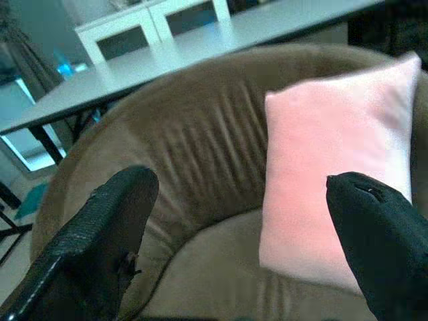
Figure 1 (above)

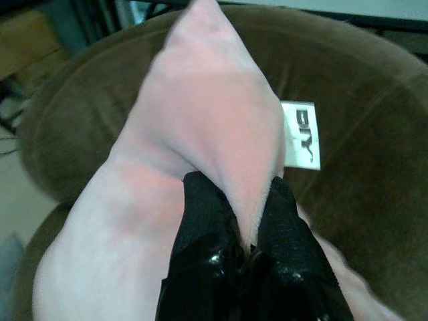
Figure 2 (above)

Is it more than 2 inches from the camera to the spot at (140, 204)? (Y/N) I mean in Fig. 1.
Y

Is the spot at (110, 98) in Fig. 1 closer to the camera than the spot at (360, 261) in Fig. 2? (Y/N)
N

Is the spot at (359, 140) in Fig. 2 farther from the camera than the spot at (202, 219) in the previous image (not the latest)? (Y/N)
N

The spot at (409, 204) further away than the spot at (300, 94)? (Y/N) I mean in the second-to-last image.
N

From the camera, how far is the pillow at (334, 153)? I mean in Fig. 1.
18.7 inches

